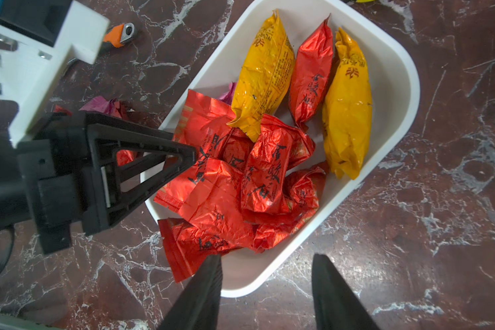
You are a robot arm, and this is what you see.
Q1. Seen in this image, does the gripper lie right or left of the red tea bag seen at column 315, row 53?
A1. left

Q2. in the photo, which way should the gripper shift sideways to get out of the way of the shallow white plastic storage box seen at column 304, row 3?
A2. left

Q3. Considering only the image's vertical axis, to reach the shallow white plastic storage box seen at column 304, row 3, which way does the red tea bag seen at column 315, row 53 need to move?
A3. up

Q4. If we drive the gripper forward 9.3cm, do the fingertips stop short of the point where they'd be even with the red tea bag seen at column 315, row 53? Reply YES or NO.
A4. YES.

